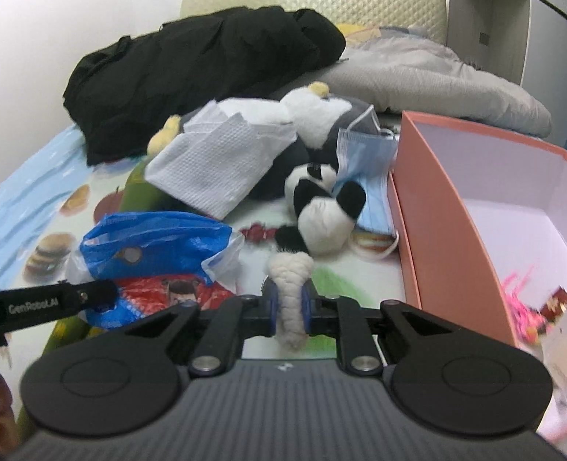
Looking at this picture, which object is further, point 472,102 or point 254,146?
point 472,102

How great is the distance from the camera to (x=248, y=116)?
30.6cm

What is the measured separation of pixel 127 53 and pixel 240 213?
1.592 feet

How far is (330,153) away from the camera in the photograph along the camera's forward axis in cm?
32.5

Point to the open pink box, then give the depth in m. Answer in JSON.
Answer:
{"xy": [440, 213], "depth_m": 0.175}

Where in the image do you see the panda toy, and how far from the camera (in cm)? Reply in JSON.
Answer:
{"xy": [321, 209], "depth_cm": 25.9}

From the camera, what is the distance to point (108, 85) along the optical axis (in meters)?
0.41

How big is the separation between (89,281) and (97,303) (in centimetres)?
2.7

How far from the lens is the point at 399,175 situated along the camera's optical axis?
1.002ft

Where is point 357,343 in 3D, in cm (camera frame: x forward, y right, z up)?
(6.6, 2.0, -3.0)

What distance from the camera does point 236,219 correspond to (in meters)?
0.32

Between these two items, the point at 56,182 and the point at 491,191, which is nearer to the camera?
the point at 491,191

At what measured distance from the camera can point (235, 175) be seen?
0.974 ft

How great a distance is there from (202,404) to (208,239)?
186 millimetres

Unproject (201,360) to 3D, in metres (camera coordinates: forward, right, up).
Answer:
(0.058, -0.020, -0.031)

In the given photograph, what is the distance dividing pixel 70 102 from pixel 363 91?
649mm

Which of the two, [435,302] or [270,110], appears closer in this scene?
[435,302]

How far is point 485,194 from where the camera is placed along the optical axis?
1.048ft

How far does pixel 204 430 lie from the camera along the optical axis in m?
0.04
